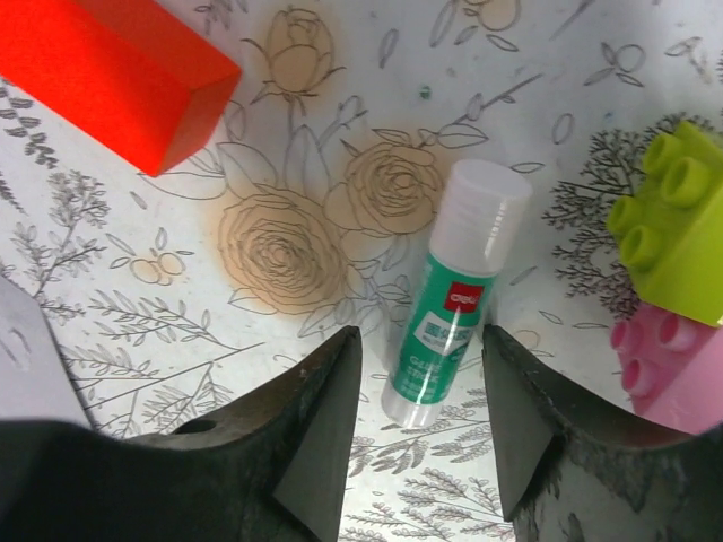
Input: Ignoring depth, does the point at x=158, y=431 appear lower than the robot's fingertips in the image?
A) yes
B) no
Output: A)
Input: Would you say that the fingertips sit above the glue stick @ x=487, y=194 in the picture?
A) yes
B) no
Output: B)
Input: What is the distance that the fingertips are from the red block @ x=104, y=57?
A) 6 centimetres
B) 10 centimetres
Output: B)
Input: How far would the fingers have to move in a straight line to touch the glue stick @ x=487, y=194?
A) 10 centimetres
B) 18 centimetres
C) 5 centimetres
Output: C)
